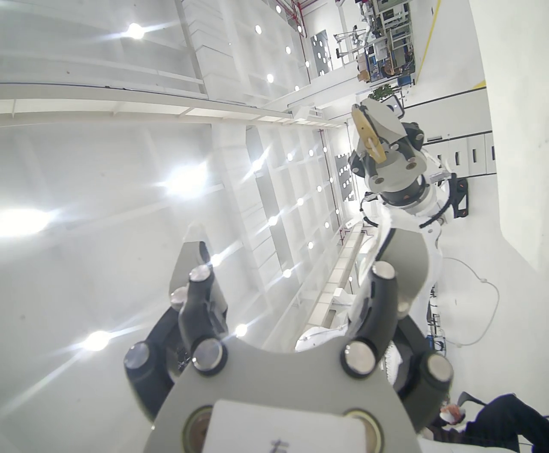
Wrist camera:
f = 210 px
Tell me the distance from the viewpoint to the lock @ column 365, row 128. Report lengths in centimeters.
19.9
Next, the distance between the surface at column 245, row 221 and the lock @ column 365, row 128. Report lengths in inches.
164.2
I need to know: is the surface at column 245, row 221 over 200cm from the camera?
Yes.
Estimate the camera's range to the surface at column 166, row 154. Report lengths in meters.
3.454
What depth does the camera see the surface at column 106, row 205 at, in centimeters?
278.7
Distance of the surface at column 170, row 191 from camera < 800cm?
Yes.
